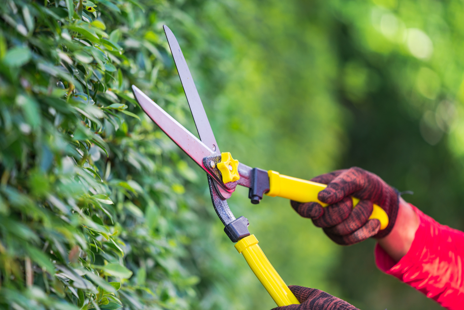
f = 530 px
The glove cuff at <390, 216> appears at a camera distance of 861mm.
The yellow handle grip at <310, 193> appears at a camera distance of 800mm.
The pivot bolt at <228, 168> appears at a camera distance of 705mm.
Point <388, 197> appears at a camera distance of 867mm.
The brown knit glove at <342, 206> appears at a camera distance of 809mm.
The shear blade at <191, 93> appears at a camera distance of 690mm.
